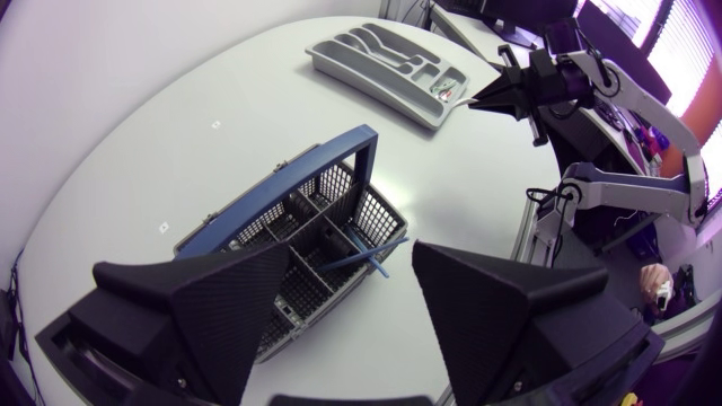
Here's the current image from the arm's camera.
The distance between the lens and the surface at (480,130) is 55.0 centimetres.
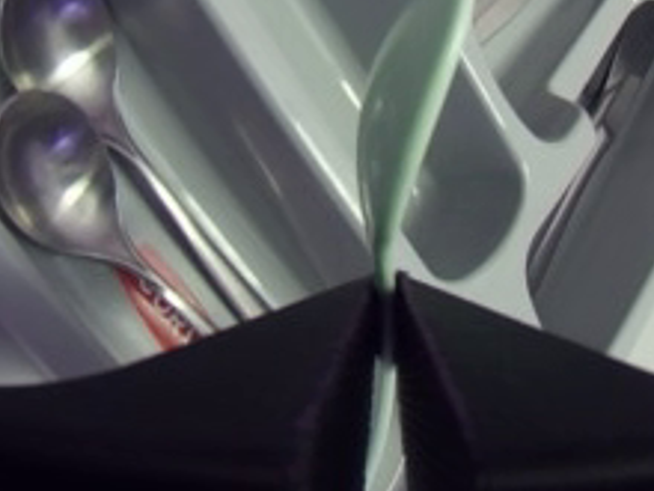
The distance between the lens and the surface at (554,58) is 23.3 centimetres.
